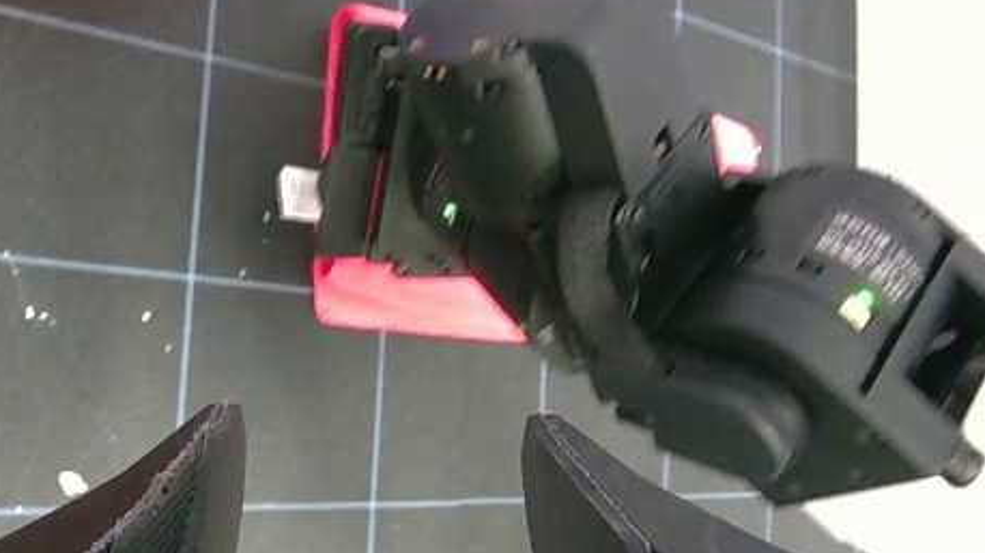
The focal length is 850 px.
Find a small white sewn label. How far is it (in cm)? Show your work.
Pixel: (297, 183)
Edges: (300, 166), (300, 222)
Apparent span = 222 - 166 = 56 px
Actual span ≈ 2.8 cm
Distance = focal length × actual span / apparent span = 850 × 2.8 / 56 = 42.5 cm
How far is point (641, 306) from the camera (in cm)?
22.5
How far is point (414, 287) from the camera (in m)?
0.454
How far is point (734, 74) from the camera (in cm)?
59.9
